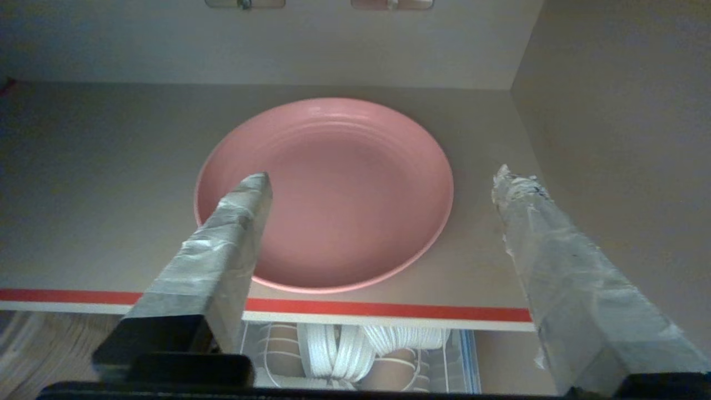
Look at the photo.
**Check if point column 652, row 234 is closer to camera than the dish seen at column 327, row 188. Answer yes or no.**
yes

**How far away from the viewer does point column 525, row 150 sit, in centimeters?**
34.3 cm

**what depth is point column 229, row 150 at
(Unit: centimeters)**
31.7 cm

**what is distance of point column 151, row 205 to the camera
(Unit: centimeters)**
31.7 cm

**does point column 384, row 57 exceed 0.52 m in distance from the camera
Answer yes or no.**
no

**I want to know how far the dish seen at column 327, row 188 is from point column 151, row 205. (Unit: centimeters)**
15.8 cm

